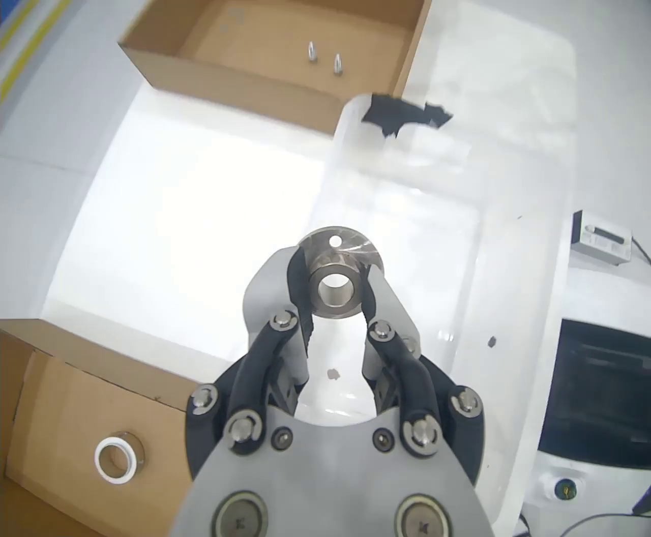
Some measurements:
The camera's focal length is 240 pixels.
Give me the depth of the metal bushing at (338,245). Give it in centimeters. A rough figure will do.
14 centimeters.
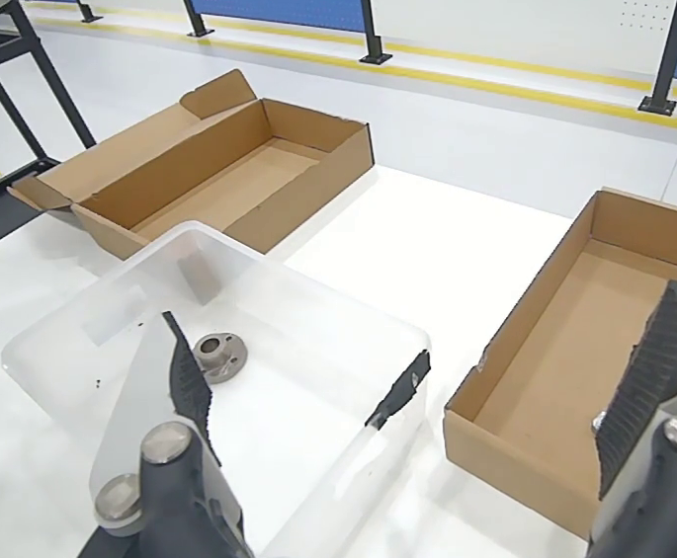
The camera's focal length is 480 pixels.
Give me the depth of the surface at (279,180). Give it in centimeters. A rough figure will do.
70 centimeters.
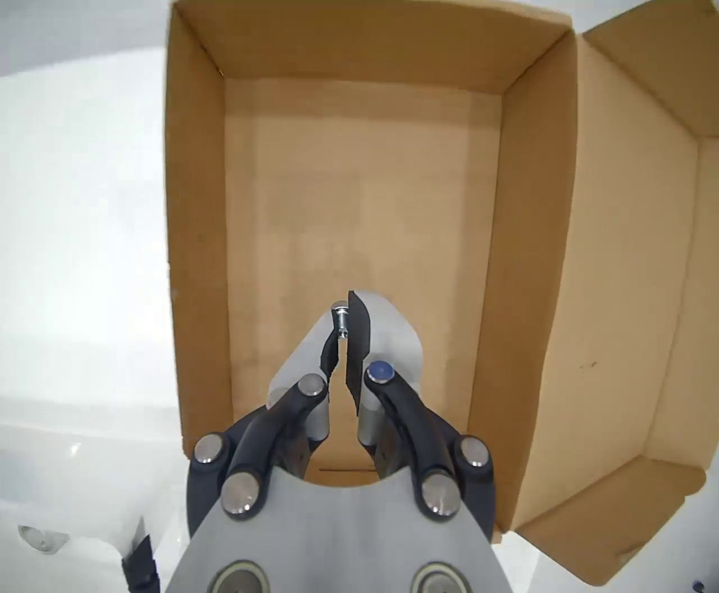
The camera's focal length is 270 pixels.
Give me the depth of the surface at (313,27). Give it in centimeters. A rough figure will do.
15 centimeters.
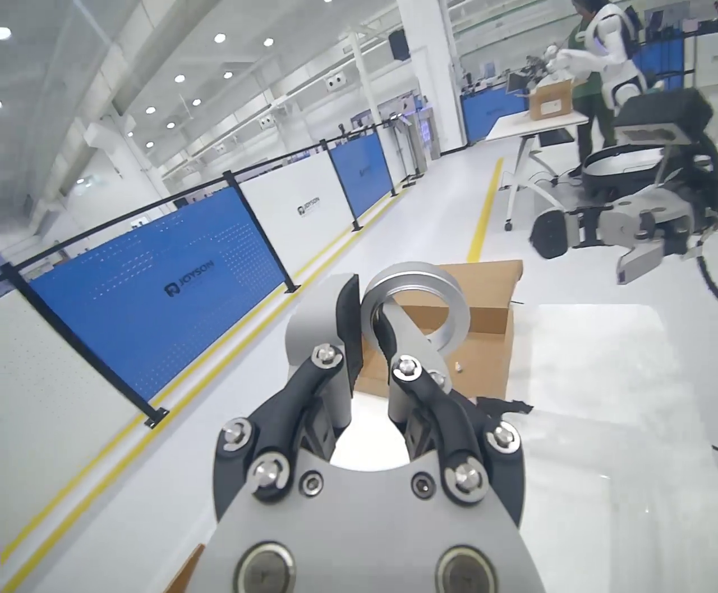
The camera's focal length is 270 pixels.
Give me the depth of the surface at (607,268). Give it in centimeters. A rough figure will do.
131 centimeters.
